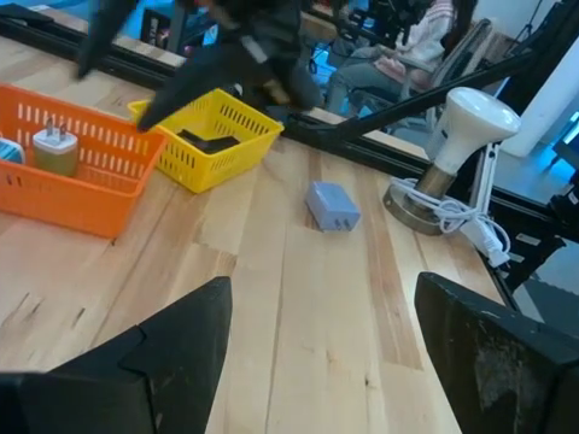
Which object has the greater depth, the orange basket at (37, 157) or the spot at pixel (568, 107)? the spot at pixel (568, 107)
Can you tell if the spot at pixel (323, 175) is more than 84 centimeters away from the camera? nope
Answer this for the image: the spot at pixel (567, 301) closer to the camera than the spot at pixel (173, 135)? nope
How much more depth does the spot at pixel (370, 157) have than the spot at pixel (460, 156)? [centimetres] roughly 13.4 centimeters
